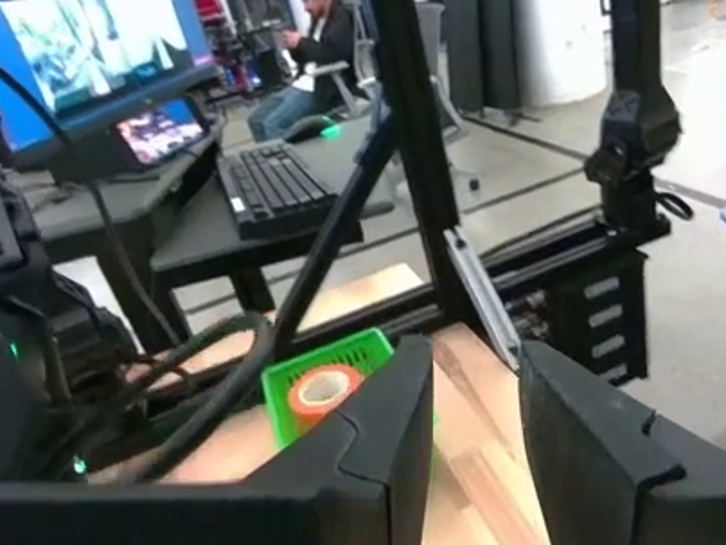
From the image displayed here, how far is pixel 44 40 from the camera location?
0.795 metres

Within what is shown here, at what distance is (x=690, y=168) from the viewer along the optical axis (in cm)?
250.9

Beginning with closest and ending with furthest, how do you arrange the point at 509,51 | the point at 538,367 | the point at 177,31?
1. the point at 538,367
2. the point at 177,31
3. the point at 509,51

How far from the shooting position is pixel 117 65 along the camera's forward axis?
0.946m

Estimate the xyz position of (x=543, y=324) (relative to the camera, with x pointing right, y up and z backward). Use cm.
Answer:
(21.6, -6.2, -67.5)

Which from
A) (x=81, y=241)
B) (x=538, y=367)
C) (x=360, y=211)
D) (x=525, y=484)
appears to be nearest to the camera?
(x=538, y=367)

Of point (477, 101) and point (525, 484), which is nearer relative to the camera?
point (525, 484)

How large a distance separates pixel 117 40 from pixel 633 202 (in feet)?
2.682

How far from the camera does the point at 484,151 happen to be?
3548 millimetres

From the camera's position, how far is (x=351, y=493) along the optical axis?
53 mm

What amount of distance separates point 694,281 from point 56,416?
6.945 ft

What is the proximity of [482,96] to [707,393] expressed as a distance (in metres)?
2.717

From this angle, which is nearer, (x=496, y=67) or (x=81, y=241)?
(x=81, y=241)

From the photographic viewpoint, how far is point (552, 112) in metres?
3.985

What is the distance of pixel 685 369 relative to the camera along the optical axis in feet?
5.098

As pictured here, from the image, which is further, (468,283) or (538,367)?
(468,283)

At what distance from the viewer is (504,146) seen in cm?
356.8

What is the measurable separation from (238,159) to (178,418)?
62.6 centimetres

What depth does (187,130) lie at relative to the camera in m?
1.087

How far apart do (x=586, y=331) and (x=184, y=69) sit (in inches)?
35.28

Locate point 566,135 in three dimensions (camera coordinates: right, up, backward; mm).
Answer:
(1244, 831, -3412)

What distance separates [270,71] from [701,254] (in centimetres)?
350.0

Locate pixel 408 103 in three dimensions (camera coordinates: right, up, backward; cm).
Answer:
(4.3, 15.2, -52.0)
